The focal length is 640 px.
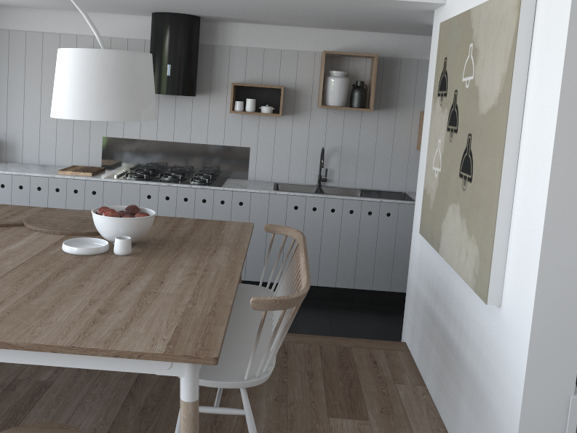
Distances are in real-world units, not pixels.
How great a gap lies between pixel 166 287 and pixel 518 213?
1393 millimetres

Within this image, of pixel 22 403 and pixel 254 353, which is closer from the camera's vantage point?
pixel 254 353

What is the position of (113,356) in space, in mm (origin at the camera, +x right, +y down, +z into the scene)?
(-532, 425, 1984)

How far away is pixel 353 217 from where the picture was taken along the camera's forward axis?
5.34 meters

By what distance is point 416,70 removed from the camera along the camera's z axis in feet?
18.6

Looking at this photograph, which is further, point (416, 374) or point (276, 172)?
point (276, 172)

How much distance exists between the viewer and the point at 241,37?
18.4 ft

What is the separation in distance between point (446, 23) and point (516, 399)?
2.02 m

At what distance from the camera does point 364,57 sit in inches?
221

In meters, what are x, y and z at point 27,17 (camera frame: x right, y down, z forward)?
(-2.34, -1.78, 5.58)

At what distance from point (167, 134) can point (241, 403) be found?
10.2ft

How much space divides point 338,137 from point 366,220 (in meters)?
0.88

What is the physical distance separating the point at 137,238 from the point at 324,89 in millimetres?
2833

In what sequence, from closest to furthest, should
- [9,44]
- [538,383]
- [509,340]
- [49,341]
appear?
1. [49,341]
2. [538,383]
3. [509,340]
4. [9,44]

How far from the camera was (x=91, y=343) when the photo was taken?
6.58ft

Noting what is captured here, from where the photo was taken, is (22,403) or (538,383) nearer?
(538,383)

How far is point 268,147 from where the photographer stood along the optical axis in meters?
5.80

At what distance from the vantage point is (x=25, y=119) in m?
5.75

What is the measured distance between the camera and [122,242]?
300 centimetres

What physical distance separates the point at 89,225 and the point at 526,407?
2317mm

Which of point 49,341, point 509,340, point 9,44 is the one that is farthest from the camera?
point 9,44

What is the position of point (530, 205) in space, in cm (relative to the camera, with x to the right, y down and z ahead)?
(86, -4, 231)

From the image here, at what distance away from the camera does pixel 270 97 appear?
571 cm
